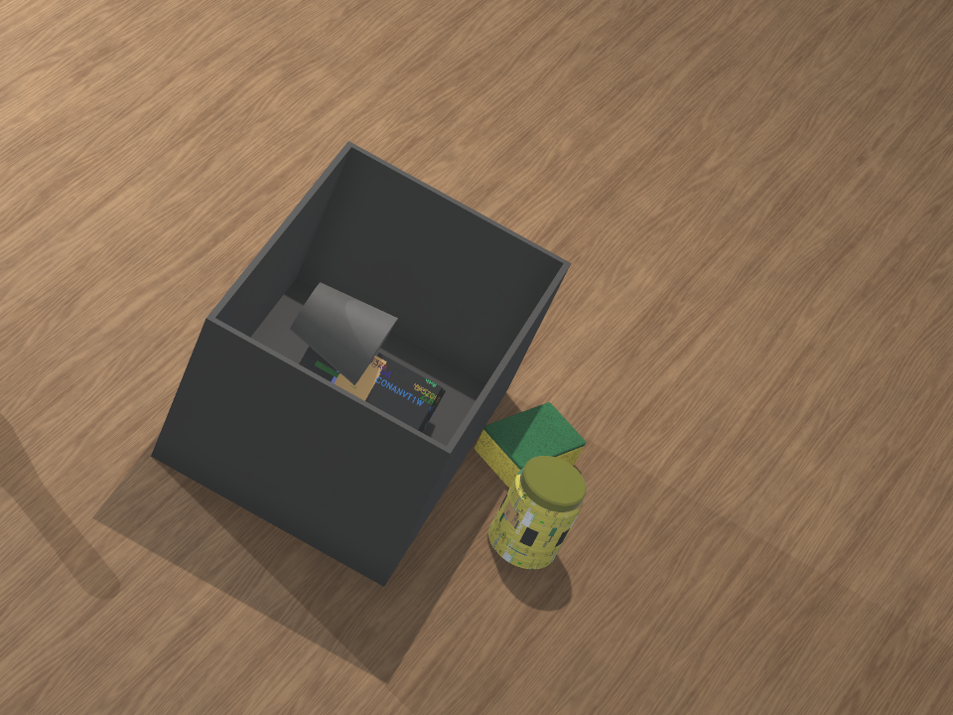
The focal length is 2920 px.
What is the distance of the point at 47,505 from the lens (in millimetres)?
3157

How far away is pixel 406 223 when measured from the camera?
3461 millimetres

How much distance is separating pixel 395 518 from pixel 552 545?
0.22 m

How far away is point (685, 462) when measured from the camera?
11.745 feet

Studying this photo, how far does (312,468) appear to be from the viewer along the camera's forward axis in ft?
10.46

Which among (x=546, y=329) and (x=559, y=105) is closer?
(x=546, y=329)

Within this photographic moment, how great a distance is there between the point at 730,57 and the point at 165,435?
1.36 metres

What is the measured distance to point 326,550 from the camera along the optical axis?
3.25 meters

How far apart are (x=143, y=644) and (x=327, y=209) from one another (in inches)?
26.18

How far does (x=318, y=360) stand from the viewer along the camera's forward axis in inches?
132.23

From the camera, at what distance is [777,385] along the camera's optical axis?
3752 millimetres

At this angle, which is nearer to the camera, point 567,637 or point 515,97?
point 567,637

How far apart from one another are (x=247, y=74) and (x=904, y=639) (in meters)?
1.13

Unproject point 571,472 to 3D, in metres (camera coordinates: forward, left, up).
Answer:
(3.318, -0.108, -0.131)

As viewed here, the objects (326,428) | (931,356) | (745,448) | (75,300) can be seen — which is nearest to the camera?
(326,428)

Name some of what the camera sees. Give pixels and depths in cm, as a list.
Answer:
- jar (537,512): 328.1 cm
- cup (342,330): 327.2 cm

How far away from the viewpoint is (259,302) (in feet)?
11.10

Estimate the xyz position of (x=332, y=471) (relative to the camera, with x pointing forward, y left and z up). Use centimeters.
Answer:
(318.2, 15.8, -12.4)
